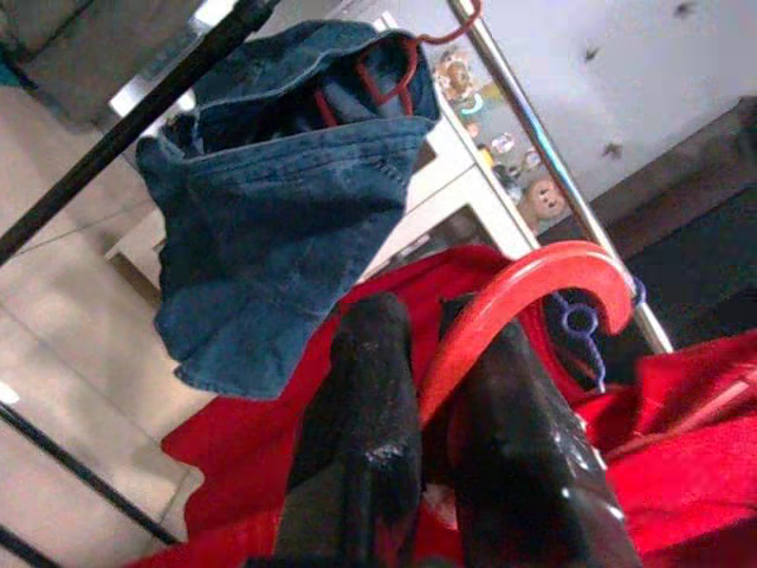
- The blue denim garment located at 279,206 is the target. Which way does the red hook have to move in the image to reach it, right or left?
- Left
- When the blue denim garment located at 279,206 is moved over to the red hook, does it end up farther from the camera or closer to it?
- Closer
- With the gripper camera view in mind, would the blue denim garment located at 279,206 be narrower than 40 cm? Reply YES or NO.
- YES
